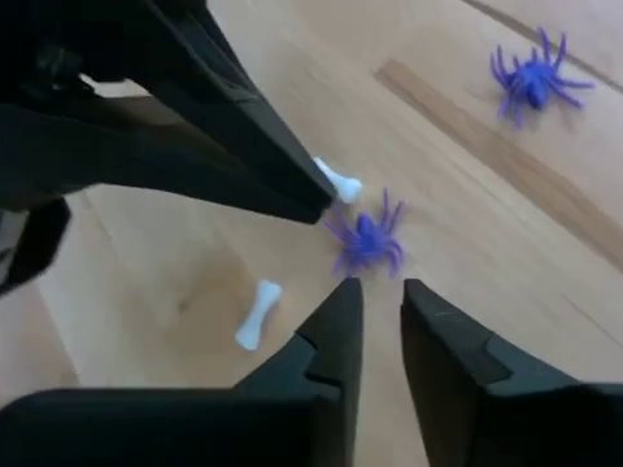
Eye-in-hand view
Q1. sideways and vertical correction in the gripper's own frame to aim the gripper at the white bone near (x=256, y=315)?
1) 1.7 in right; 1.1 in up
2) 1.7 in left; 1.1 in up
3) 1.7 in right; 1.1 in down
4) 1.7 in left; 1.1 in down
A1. 4

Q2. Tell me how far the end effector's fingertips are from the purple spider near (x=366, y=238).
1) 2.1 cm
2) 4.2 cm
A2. 2

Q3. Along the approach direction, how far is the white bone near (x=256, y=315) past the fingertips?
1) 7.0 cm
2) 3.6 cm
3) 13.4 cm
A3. 2

